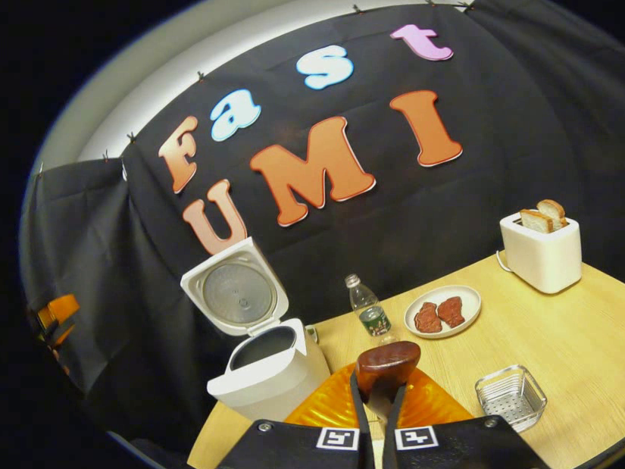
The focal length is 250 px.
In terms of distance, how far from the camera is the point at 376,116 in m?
0.694

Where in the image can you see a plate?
(467,298)

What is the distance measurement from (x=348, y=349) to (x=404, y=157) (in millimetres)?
672

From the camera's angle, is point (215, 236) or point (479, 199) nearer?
point (479, 199)

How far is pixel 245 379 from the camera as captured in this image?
321 mm

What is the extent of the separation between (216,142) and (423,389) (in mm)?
1025

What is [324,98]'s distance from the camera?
0.720 metres

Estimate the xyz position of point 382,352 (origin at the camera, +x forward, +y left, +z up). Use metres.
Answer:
(0.100, -0.031, -0.065)

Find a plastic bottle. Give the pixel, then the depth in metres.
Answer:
[369,309], 0.477 metres

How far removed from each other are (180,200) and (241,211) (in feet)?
1.153

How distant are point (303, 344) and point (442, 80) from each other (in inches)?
39.09

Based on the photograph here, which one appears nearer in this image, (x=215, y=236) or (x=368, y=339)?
(x=368, y=339)

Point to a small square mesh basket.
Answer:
(510, 396)

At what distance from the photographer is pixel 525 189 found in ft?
1.947

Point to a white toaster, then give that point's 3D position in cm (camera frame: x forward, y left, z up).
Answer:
(540,252), at (30.7, -42.9, -3.0)

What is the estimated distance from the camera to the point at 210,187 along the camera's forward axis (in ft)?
2.957

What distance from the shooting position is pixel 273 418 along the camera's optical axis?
31.3cm

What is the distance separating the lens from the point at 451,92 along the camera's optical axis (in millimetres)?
599

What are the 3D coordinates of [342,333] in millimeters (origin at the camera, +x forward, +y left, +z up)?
(656, -78, -331)

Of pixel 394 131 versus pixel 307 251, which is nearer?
pixel 394 131

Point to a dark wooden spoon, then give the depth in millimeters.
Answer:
(386,361), 93 millimeters

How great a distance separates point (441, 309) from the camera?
0.500 metres
